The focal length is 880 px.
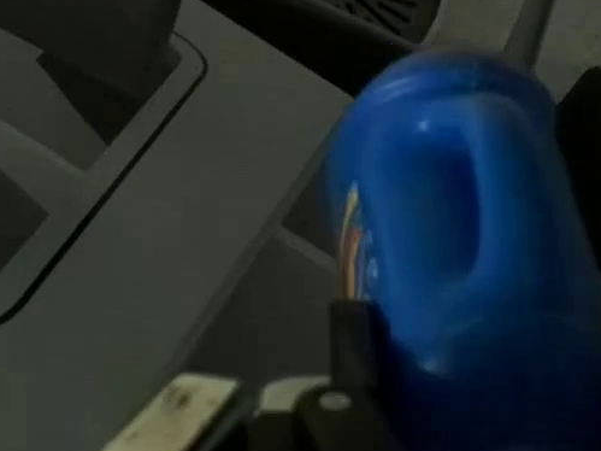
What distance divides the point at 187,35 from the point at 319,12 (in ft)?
0.30

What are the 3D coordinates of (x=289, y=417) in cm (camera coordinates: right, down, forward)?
(-0.2, 2.8, 12.6)

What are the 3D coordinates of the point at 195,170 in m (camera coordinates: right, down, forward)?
(-0.041, -0.021, 0.350)

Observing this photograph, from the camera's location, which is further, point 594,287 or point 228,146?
point 228,146

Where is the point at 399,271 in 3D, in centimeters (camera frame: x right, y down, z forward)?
(1.7, 0.8, 15.4)

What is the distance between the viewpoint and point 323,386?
0.13 metres

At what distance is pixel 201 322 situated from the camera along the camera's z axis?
0.976 ft

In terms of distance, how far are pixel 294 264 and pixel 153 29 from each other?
10.6cm

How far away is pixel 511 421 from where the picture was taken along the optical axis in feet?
0.44

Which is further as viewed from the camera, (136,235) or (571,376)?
(136,235)

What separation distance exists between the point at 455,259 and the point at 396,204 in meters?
0.02

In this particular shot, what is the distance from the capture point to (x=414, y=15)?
989mm

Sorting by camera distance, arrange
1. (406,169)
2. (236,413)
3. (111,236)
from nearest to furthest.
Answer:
(236,413) < (406,169) < (111,236)

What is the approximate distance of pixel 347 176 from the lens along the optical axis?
185 millimetres

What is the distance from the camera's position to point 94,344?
263mm

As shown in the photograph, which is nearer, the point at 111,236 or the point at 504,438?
the point at 504,438

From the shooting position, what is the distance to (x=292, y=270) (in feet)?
1.15

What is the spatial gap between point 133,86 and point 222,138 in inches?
2.78

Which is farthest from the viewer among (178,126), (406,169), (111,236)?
(178,126)

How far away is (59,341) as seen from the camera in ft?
0.84

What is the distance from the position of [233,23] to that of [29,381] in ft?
0.81

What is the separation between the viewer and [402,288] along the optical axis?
15.1 centimetres

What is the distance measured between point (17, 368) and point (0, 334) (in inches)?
0.49
